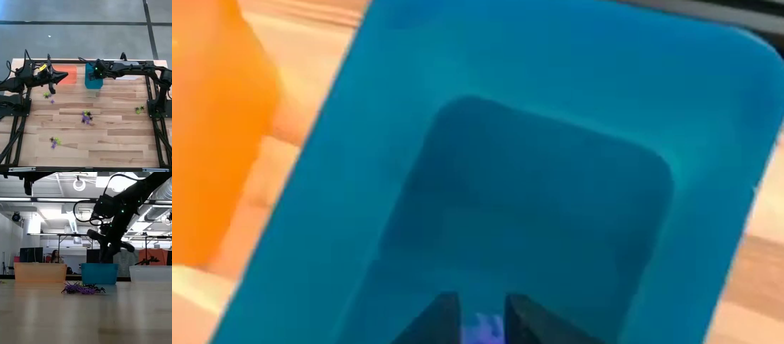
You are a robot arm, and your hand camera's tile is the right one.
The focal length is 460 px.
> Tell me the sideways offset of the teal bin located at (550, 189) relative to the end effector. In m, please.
0.034 to the right
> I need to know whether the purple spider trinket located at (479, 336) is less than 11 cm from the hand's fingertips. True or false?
true
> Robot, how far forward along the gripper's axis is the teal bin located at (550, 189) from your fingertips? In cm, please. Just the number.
9.2
